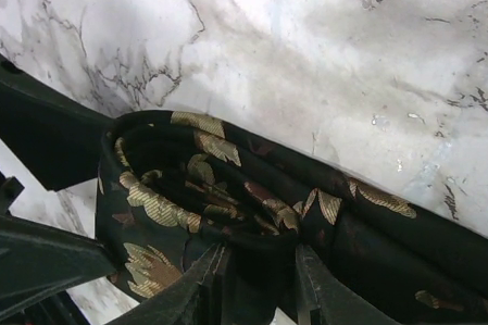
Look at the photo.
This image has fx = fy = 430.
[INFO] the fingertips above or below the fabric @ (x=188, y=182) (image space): below
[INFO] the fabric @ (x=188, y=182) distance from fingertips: 4.8 cm
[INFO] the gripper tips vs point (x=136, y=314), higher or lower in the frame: higher
